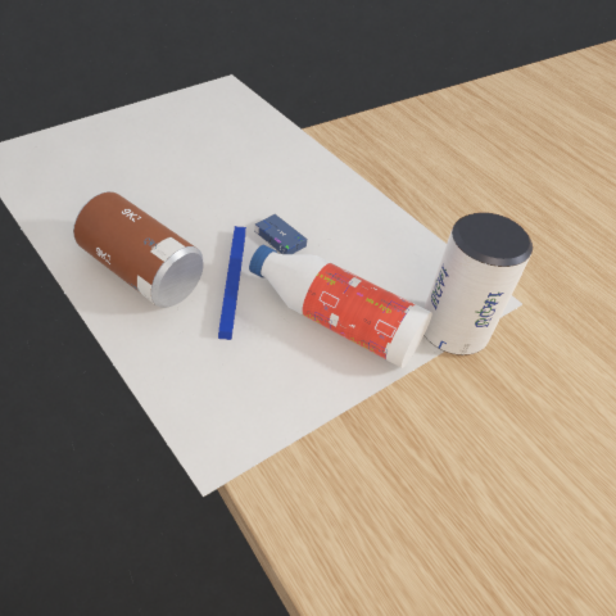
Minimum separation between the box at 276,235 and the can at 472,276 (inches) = 5.6
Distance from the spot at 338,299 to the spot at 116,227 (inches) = 8.5
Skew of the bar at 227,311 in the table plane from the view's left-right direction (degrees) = 89
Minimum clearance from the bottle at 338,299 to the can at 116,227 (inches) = 1.7
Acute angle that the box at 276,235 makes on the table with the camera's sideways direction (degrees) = 47
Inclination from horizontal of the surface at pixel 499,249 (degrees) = 0
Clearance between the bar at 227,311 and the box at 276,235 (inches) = 0.4
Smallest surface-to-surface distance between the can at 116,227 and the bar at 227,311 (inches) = 1.0
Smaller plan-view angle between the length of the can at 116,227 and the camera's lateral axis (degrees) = 39
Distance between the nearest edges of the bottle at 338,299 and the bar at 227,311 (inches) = 0.5
